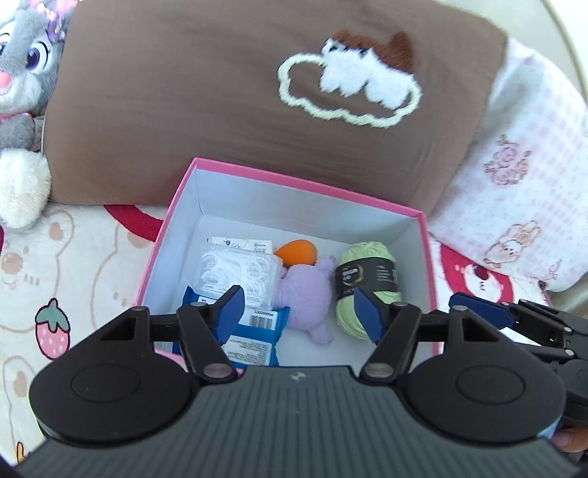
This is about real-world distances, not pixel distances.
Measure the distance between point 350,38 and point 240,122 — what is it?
15.0 centimetres

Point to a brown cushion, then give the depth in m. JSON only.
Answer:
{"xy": [257, 92], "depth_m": 0.262}

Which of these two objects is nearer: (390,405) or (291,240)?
(390,405)

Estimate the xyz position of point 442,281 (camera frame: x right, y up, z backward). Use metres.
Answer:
(0.243, -0.092, -0.404)

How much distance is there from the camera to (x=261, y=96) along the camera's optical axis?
10.41 inches

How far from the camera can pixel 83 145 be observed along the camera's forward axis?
26.0 cm

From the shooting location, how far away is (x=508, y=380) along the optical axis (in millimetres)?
45

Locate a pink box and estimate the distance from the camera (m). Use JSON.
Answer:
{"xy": [294, 182], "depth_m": 0.301}

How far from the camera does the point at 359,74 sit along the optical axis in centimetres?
24.8

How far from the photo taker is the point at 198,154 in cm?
28.7

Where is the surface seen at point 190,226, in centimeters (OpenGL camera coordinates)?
(-13.2, 0.0, -32.6)

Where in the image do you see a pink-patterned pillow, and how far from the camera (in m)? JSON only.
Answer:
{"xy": [515, 184], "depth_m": 0.317}

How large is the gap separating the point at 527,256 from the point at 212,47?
2.114ft

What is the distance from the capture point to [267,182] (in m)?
0.302

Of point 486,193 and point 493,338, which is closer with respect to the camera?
point 493,338

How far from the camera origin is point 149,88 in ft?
0.820

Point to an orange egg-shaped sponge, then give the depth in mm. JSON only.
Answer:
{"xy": [297, 252], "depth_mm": 334}

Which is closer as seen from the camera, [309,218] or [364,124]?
[364,124]

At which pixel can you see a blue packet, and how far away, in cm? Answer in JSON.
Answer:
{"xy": [254, 338], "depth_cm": 27.0}

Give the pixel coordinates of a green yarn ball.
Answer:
(368, 283)

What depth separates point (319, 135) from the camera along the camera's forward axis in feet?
0.933

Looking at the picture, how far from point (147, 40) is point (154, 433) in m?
0.355

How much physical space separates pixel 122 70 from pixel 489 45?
447mm
